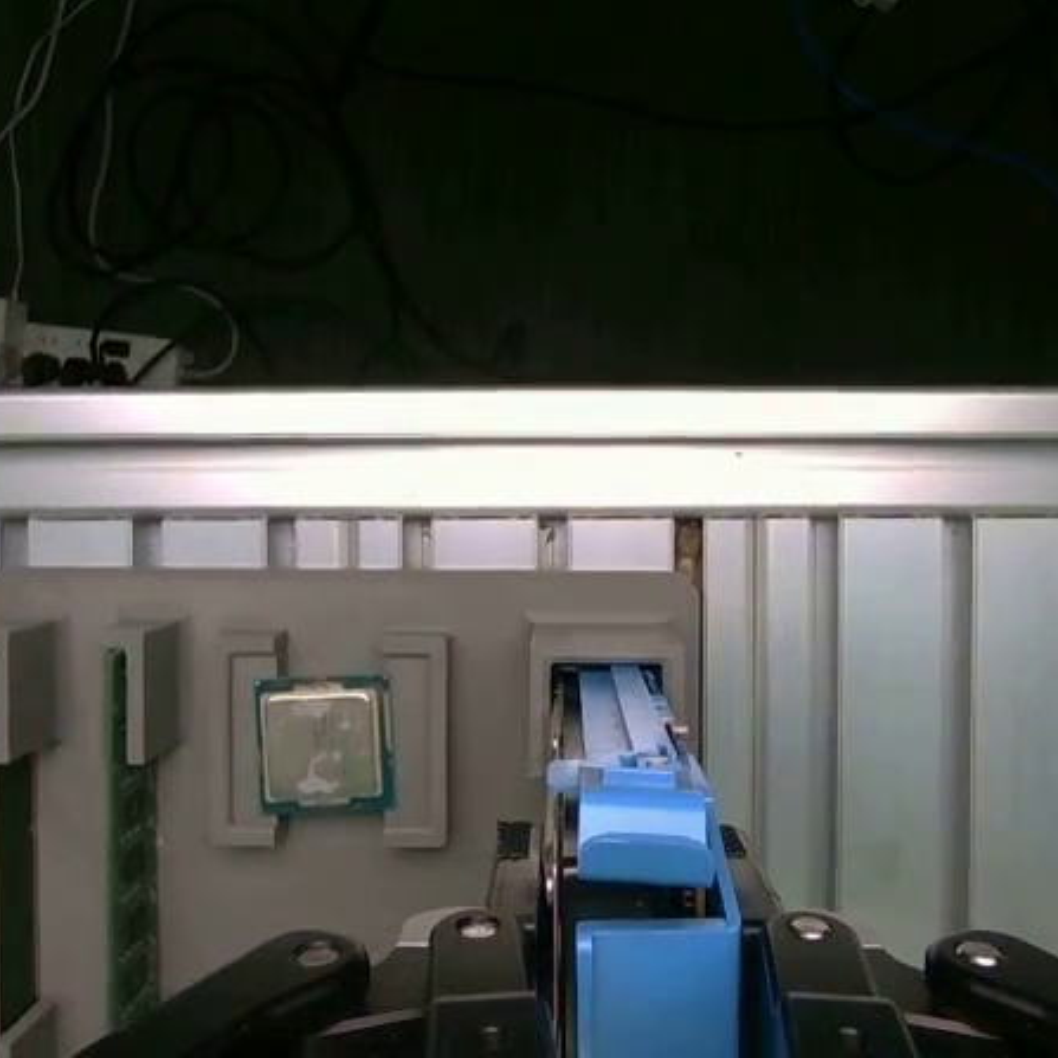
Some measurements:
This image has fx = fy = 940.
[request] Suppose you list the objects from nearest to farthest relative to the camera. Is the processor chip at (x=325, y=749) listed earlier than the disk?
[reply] No
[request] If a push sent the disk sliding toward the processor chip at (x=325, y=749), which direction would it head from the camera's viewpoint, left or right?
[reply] Left
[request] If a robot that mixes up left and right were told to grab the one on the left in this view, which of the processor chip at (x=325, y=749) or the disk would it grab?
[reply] The disk
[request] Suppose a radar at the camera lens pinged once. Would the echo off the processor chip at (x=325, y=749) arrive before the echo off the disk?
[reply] No
